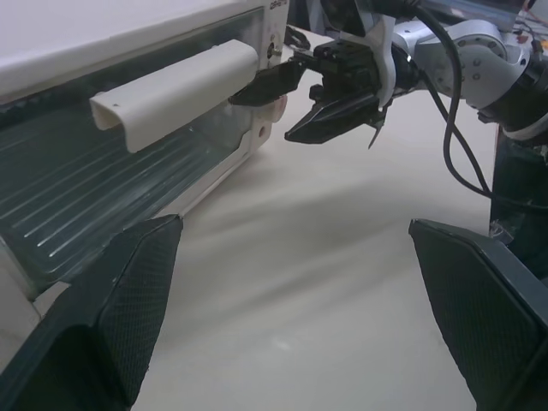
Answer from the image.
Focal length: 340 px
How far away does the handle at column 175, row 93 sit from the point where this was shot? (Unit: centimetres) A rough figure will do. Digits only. 18
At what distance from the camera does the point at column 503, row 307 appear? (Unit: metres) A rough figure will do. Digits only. 0.06
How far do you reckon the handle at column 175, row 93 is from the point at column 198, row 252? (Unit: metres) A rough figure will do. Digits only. 0.15
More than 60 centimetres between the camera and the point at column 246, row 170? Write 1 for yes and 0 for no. 0
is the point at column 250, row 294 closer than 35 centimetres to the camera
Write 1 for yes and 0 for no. 1
